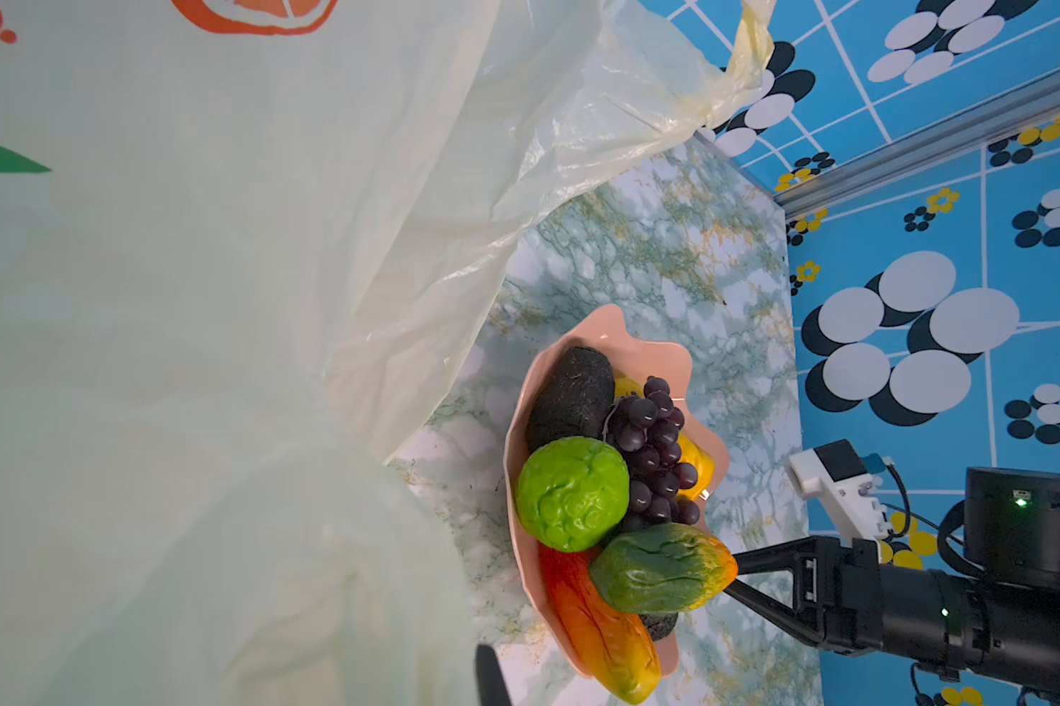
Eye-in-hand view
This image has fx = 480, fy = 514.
(1) Does the green lime seen at (572, 482) measure wider than 3 centimetres?
A. Yes
B. No
Solution: A
(2) camera frame: the location of the pink bowl seen at (643, 360) relative to the green lime seen at (572, 482), as left/right, up/down, forward/back distances?
A. left: 9 centimetres; down: 7 centimetres; forward: 12 centimetres
B. right: 9 centimetres; down: 7 centimetres; forward: 12 centimetres
C. right: 9 centimetres; up: 7 centimetres; forward: 12 centimetres
D. left: 9 centimetres; up: 7 centimetres; forward: 12 centimetres
Solution: C
